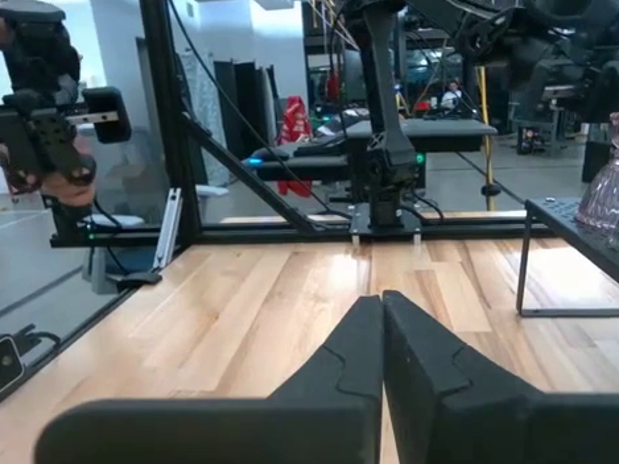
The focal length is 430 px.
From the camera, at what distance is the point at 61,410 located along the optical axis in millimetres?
390

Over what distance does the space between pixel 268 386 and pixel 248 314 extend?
148 millimetres

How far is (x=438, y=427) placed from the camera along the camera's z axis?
6.2cm

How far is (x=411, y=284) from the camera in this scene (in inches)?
22.82

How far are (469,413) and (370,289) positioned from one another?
0.530 meters

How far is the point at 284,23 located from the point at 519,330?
3881 millimetres

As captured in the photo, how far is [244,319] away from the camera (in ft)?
1.718

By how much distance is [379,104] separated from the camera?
70.4cm

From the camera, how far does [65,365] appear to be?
46.0 cm

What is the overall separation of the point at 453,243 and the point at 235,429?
733mm

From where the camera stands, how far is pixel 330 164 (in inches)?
49.24

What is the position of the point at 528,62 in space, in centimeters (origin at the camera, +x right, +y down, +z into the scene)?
(25.0, -19.3, 47.0)

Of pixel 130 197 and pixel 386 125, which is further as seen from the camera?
pixel 130 197

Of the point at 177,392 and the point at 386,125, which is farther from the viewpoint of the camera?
the point at 386,125

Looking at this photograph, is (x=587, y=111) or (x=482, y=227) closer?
(x=587, y=111)

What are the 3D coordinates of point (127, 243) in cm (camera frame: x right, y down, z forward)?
(-34.4, 2.2, 84.1)

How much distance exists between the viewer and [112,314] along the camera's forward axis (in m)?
0.566

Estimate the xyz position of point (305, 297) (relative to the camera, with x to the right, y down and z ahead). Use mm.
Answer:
(-4, 87, 570)

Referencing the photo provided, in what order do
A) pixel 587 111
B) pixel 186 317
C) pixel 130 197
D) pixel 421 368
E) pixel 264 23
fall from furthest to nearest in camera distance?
pixel 264 23 > pixel 130 197 > pixel 186 317 > pixel 587 111 > pixel 421 368

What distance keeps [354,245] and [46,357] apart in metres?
0.462

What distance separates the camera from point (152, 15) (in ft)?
2.267

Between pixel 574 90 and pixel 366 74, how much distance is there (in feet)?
1.228

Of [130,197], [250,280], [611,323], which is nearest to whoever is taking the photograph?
[611,323]
